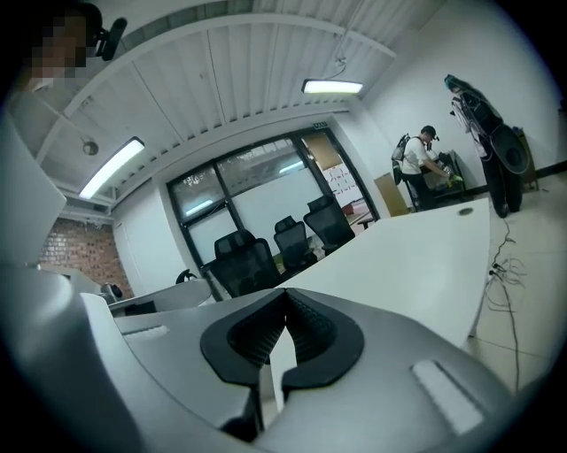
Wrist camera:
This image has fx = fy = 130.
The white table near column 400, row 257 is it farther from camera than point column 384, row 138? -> no
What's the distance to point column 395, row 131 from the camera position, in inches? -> 72.8 in
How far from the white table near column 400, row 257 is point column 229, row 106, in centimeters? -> 245.7 cm
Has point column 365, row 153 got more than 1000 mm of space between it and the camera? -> yes
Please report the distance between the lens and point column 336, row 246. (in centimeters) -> 116.7 cm
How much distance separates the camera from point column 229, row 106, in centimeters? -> 149.2 cm
